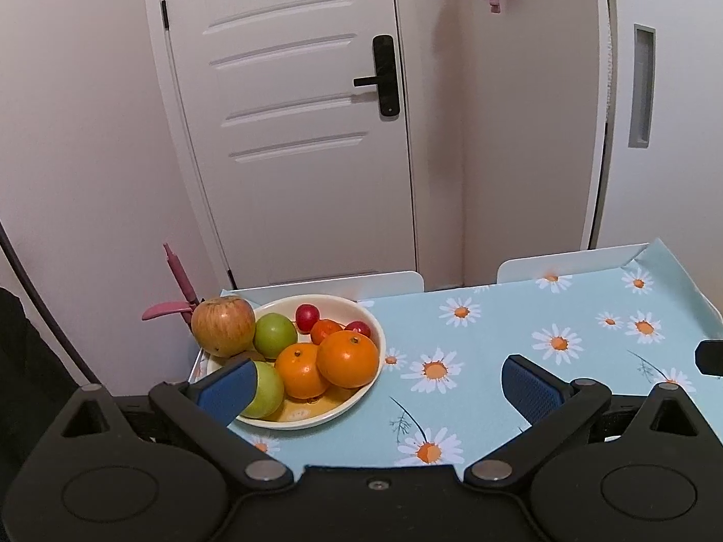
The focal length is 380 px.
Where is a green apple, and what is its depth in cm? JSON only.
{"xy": [268, 398], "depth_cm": 32.3}
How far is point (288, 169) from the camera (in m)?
1.288
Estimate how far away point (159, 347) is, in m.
1.006
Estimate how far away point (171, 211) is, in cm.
116.7
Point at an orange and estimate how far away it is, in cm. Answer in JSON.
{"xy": [348, 356], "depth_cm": 34.1}
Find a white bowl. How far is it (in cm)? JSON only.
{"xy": [339, 310], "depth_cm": 47.1}
